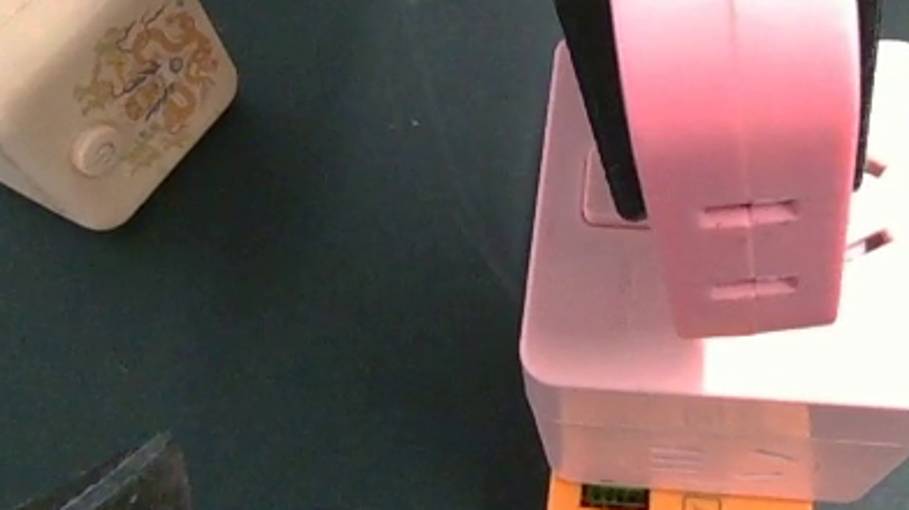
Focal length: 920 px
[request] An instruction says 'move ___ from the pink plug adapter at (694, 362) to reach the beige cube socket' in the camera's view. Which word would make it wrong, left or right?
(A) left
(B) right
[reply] (B)
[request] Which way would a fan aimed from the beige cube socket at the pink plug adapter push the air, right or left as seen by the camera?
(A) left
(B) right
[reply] (B)
